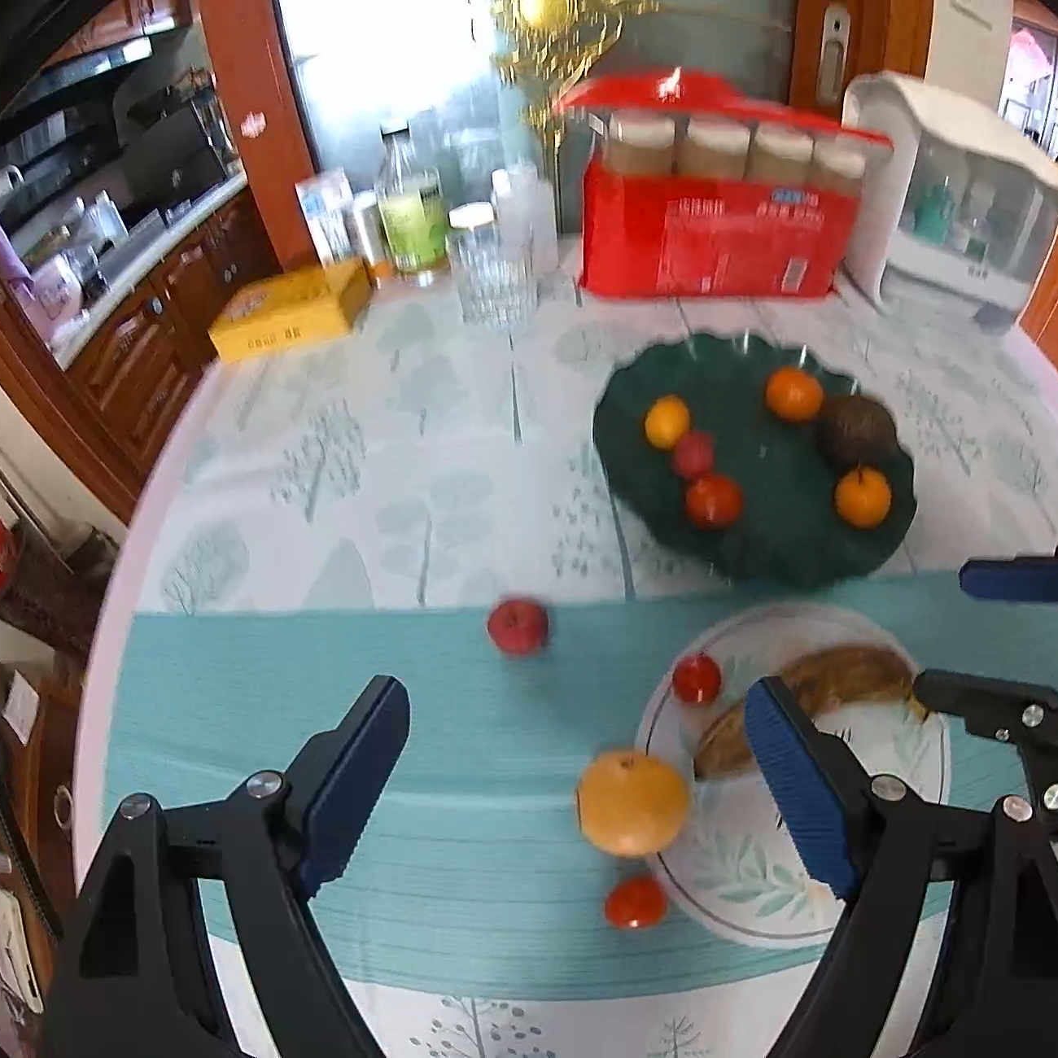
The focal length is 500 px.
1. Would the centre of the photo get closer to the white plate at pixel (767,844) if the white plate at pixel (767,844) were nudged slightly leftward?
yes
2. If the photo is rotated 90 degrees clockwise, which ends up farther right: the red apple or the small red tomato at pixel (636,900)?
the red apple
